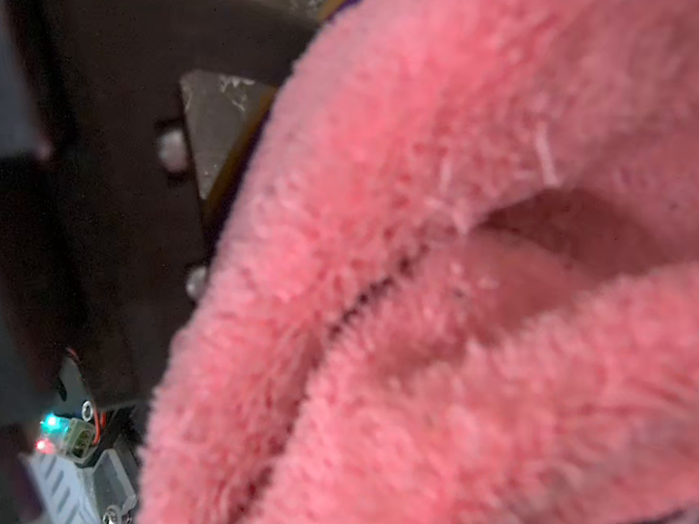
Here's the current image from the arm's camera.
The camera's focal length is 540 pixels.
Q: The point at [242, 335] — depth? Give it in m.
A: 0.066 metres
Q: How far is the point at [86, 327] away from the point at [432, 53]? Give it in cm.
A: 6.3 centimetres
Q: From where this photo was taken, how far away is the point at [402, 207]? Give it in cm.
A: 6.6 centimetres
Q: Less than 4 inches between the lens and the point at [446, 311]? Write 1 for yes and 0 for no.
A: 1
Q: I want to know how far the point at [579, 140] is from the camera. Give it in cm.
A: 6.7 centimetres
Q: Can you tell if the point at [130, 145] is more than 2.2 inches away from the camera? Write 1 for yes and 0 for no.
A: 1
